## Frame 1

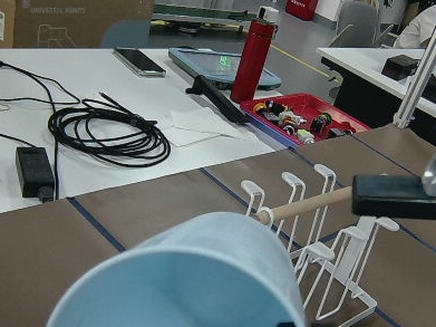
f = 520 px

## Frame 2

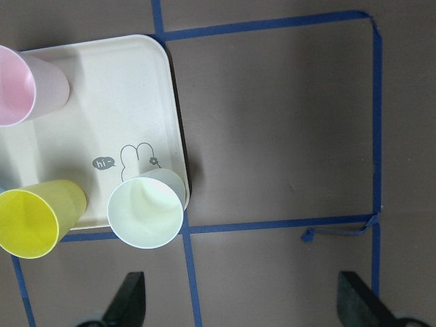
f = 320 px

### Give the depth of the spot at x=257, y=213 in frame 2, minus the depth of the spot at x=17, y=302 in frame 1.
-0.159 meters.

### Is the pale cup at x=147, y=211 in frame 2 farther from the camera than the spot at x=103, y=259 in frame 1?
No.

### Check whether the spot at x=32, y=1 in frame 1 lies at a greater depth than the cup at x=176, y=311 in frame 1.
Yes.

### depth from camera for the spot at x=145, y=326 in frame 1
About 0.198 meters.

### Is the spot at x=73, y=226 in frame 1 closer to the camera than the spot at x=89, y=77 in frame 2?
No.

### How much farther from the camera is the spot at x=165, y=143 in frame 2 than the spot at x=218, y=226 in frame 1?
0.182 meters.

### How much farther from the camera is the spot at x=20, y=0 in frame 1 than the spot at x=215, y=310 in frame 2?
2.241 meters.

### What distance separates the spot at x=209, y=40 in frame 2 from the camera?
About 0.351 meters.

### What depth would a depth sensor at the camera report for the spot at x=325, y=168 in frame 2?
About 0.381 meters.

